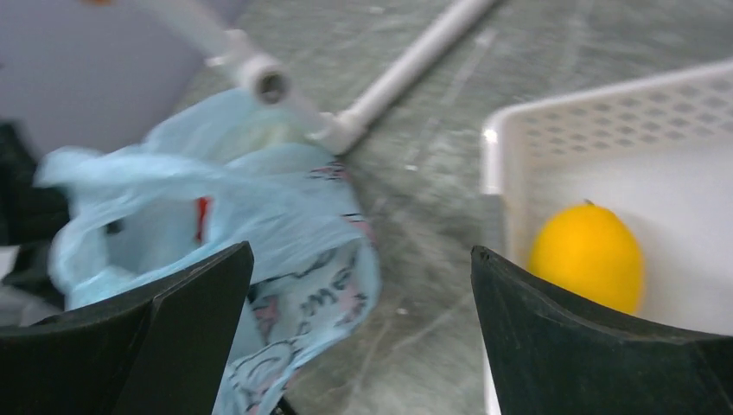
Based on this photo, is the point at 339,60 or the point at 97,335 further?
the point at 339,60

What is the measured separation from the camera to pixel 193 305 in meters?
0.102

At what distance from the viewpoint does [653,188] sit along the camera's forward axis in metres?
0.271

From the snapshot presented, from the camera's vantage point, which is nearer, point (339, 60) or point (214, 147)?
point (214, 147)

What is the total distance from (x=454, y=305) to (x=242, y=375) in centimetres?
18.0

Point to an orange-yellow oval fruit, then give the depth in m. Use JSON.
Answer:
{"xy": [589, 256], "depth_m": 0.220}

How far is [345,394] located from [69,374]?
0.303 m

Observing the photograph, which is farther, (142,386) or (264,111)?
(264,111)

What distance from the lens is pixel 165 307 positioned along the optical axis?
8.9 cm

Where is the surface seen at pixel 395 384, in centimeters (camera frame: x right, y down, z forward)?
(1.8, 14.9, 31.2)

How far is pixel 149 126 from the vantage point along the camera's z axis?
2.275 feet

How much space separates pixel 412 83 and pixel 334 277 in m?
0.233

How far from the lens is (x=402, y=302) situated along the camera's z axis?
33.6 centimetres

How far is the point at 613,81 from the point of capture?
1.042 feet

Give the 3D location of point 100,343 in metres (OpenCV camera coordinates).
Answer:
(-0.050, 0.025, 0.068)

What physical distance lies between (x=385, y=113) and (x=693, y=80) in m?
0.277

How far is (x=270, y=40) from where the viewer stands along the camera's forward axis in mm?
608

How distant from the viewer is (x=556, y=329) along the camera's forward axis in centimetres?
7.9

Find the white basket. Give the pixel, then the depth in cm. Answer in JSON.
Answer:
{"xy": [510, 130], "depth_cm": 26.6}
